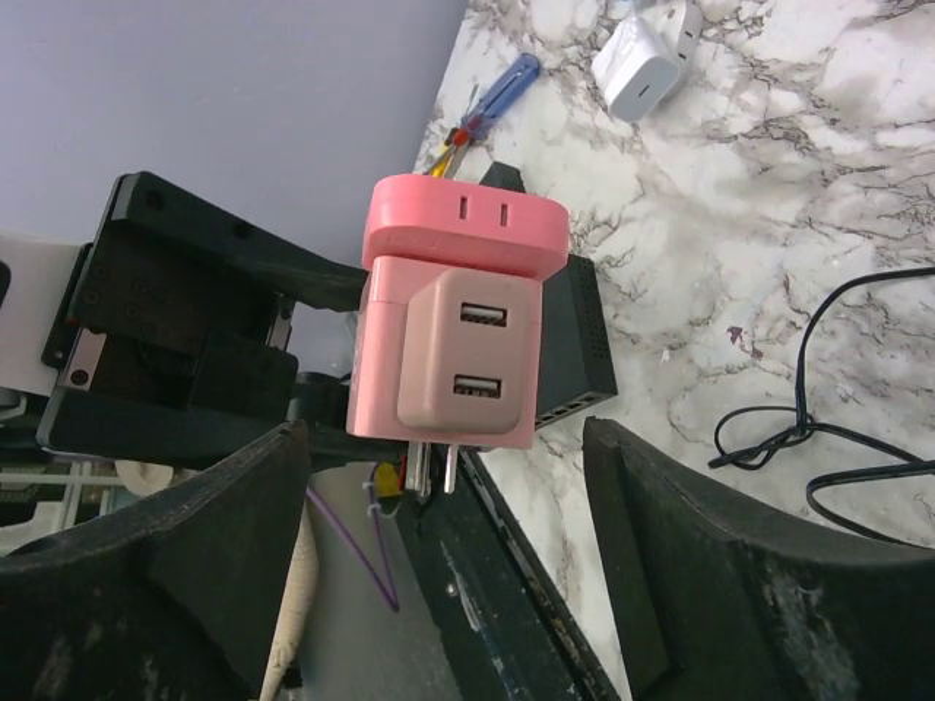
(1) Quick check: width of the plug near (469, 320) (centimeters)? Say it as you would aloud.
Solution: four centimetres
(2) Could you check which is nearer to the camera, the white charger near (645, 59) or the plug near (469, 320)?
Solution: the plug
